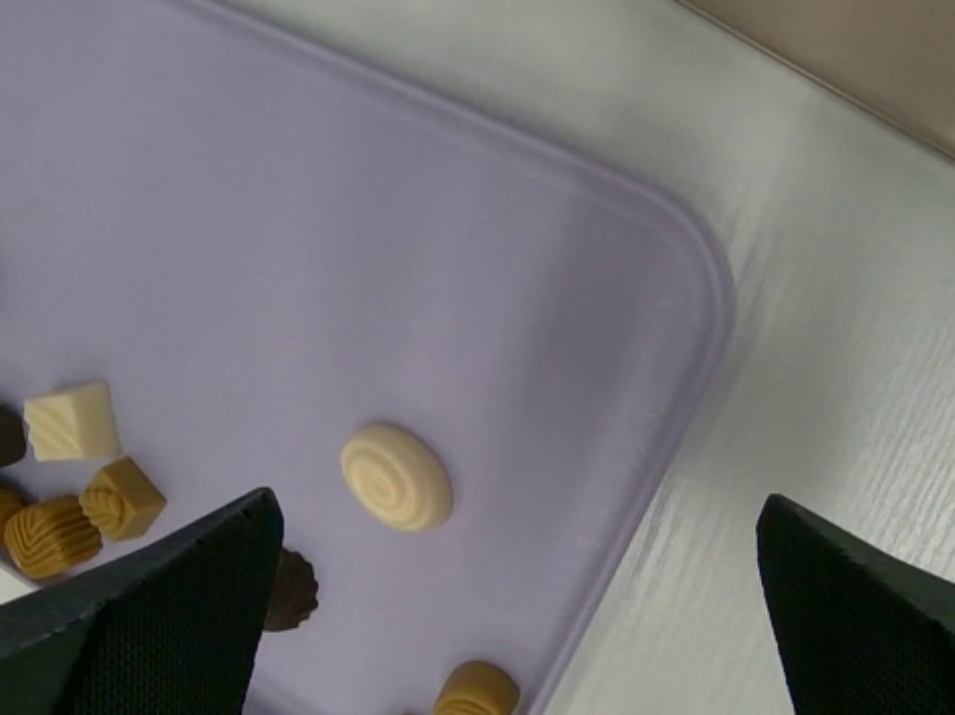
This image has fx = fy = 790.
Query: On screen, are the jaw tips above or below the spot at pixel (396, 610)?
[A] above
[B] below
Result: A
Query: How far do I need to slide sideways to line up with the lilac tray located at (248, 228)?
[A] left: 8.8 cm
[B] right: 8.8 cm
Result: A
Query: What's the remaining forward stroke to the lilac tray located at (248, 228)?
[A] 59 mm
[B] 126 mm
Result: B
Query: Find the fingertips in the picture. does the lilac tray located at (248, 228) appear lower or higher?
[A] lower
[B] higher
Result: B
